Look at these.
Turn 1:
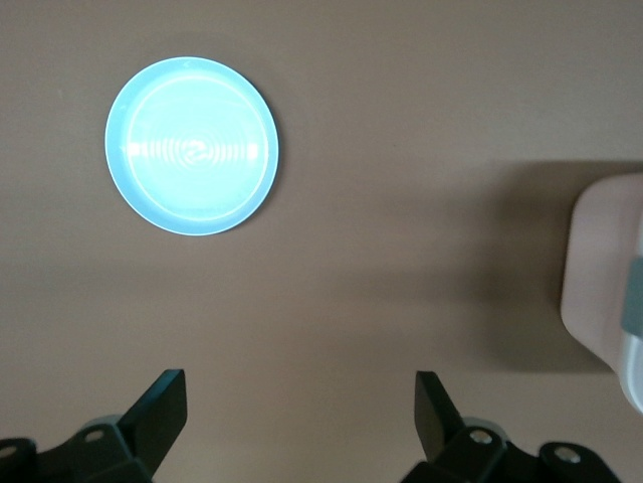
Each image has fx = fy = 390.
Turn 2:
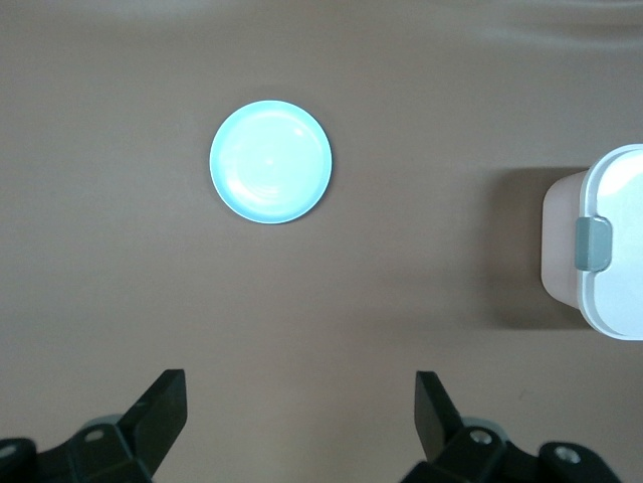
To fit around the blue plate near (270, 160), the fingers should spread nineteen centimetres.
